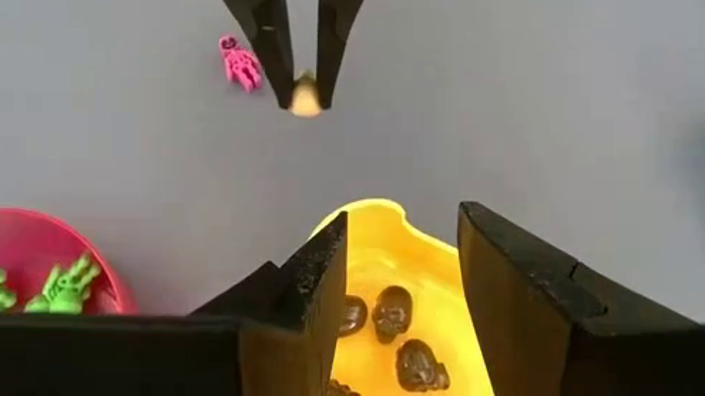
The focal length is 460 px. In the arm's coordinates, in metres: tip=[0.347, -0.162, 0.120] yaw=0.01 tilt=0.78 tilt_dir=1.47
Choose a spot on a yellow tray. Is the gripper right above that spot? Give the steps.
Yellow tray: at (373, 245)
Going straight down, the gripper lands at: (344, 290)
Error right in the image ≈ 0.011 m
Error up in the image ≈ 0.017 m
Image right, in the arm's axes = (cos(yaw), sin(yaw)) = (cos(0.01), sin(0.01)) = (1.000, 0.010)
Image up, in the arm's axes = (-sin(yaw), cos(yaw)) = (-0.010, 1.000)
Move = error right × image right + error up × image up = 0.011 × (1.000, 0.010) + 0.017 × (-0.010, 1.000) = (0.011, 0.017) m
Target = tip + move = (0.347, -0.162) + (0.011, 0.017) = (0.358, -0.145) m
Length of the move = √(0.011² + 0.017²) = 0.02025 m
Lined up (within 0.02 m)? 0.02025 ≥ 0.02, so no
